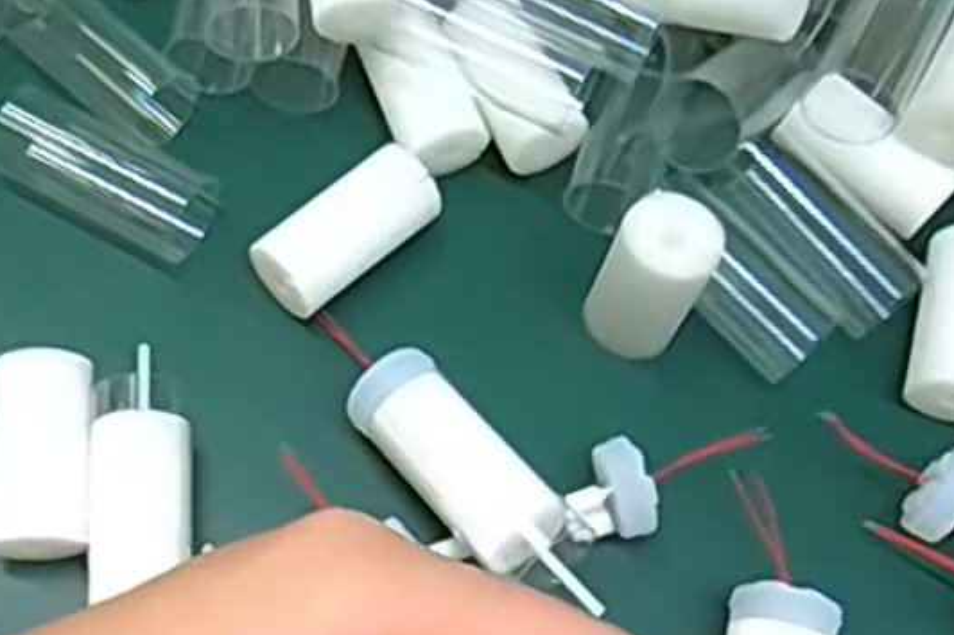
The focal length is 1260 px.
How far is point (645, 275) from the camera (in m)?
0.263
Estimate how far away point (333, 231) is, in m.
0.273
